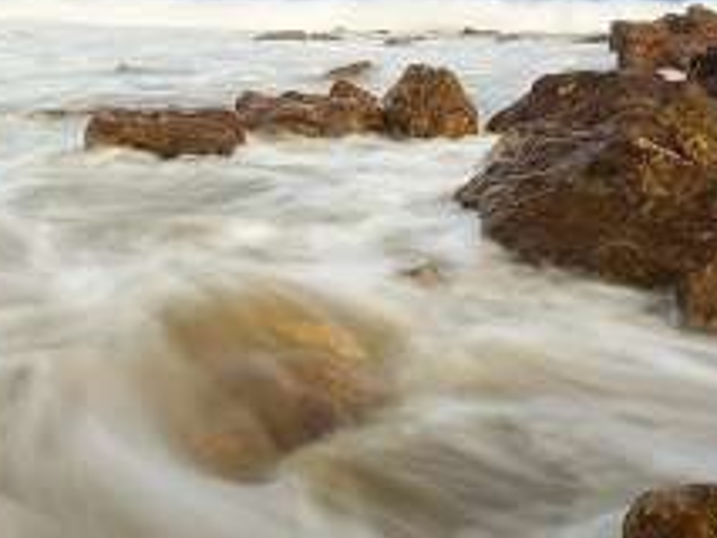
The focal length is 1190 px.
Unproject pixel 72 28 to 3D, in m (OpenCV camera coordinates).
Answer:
(-7.81, -6.55, 31.38)

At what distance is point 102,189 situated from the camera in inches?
285

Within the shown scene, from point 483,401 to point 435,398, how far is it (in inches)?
6.3

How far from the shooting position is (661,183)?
551 centimetres

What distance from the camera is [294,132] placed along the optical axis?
9.27 metres

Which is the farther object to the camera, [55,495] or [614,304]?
[614,304]

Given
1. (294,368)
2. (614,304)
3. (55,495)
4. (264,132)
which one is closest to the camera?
(55,495)

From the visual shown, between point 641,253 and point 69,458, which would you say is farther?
point 641,253

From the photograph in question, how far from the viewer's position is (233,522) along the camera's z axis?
132 inches

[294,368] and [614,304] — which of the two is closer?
[294,368]

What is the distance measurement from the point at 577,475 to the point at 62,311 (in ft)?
7.30

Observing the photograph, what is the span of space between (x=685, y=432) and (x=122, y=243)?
295cm

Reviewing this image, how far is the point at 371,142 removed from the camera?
9284mm

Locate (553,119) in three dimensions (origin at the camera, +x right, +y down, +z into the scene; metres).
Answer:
(1.38, -1.09, 8.72)

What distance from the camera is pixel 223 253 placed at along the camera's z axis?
18.5ft

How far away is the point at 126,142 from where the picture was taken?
27.5 ft

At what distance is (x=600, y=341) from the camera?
4790mm

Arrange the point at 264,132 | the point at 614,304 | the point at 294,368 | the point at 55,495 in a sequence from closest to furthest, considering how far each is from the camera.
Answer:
the point at 55,495, the point at 294,368, the point at 614,304, the point at 264,132

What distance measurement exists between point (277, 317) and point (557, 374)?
41.4 inches

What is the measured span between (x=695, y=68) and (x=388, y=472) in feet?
31.5

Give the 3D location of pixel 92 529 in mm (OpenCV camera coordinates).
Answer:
(-727, 701, 3256)

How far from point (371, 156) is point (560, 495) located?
17.3ft

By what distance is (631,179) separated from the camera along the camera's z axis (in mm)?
5566
